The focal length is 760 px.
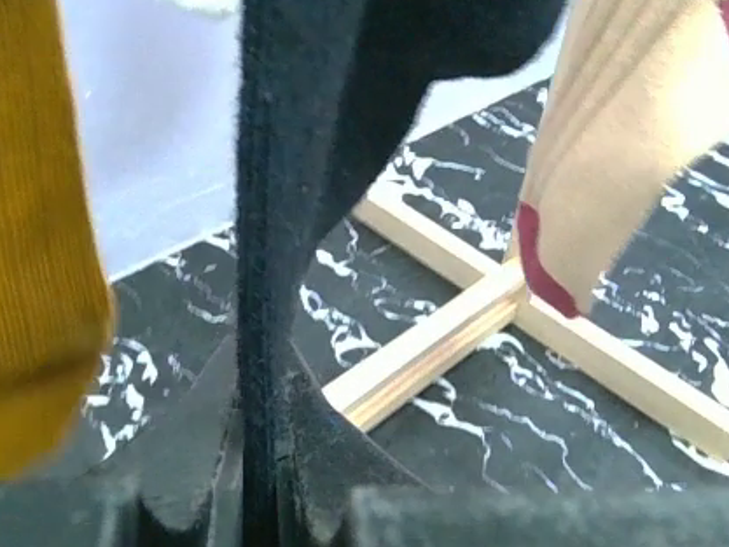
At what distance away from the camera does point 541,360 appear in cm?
44.4

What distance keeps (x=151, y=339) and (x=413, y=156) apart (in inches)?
10.28

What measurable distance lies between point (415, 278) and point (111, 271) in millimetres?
191

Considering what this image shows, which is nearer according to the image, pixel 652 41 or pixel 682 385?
pixel 652 41

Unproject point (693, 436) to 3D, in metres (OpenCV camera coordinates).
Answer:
(0.166, 0.083, 0.407)

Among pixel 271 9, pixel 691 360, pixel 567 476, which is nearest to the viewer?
pixel 271 9

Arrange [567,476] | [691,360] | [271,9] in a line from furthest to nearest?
[691,360]
[567,476]
[271,9]

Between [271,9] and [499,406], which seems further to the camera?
[499,406]

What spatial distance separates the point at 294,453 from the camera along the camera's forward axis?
0.285ft

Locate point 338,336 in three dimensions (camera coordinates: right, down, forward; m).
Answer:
(-0.016, 0.037, 0.443)

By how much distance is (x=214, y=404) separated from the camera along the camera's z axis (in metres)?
0.103

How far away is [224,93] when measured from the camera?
17.81 inches

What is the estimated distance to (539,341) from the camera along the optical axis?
1.490 ft

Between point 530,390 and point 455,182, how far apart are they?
0.193 meters

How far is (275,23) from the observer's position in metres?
0.069

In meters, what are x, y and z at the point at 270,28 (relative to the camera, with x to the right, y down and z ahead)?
(-0.009, -0.022, 0.068)

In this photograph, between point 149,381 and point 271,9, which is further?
point 149,381

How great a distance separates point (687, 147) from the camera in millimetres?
275

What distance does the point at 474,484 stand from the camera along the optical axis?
1.244ft

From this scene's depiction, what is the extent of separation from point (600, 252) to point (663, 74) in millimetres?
74

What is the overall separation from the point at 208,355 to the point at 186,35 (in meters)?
0.181

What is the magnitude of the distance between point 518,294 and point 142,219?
229 mm

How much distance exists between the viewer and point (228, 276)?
47.4 centimetres
